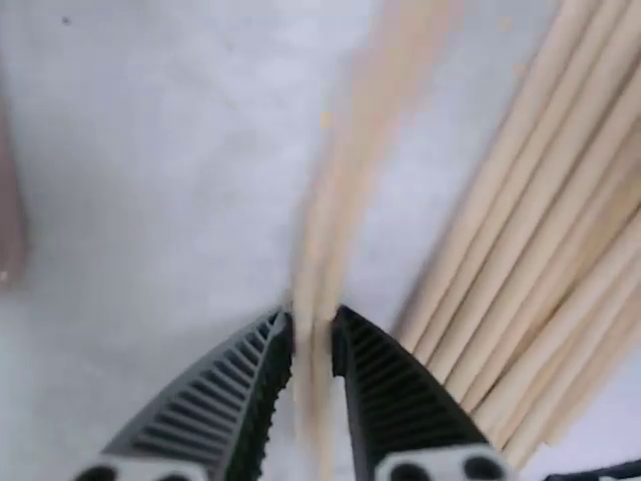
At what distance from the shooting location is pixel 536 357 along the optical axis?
0.463 ft

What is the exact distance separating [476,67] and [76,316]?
0.115 meters

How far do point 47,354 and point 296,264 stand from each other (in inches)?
2.89

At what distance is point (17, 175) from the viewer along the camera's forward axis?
0.326ft

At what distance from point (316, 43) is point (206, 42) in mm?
22

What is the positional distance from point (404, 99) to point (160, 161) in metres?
0.056

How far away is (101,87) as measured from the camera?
0.092 meters

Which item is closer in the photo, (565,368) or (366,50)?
(366,50)

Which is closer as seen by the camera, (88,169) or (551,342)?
(88,169)

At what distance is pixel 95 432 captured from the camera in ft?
0.473

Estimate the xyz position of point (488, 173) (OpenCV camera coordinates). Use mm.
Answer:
(44, -15, 112)

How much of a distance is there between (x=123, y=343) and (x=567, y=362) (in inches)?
5.26

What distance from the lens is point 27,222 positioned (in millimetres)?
105

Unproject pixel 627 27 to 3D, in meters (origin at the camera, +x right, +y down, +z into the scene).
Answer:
(0.068, -0.044, 0.097)

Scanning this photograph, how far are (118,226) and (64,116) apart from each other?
0.027 meters

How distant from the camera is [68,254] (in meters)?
0.111

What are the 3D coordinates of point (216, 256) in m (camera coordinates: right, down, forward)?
(-0.024, 0.005, 0.116)

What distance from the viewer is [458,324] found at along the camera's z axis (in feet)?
0.438

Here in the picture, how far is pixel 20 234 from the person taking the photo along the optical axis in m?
0.106

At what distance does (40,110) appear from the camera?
93mm

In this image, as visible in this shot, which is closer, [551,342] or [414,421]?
[414,421]
